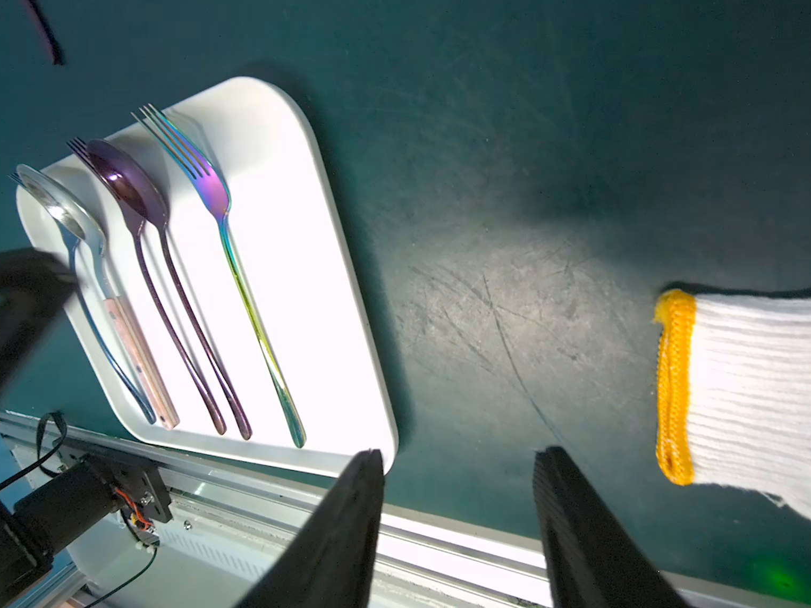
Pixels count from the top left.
Operator: Give the two-axis move, ignoring depth, that centers the gripper on the silver spoon at (57, 208).
Robot: left 28.4 cm and up 1.8 cm
Operator: Give the two-axis move, ignoring depth, that centers the gripper on the rainbow fork at (214, 193).
Robot: left 14.2 cm and up 3.8 cm
Operator: how far is the silver spoon at (57, 208) in front of gripper along the direction its pointing
Robot: 18.4 cm
Operator: From the camera, how far is the rainbow fork at (214, 193)?
Robot: 20.7 cm
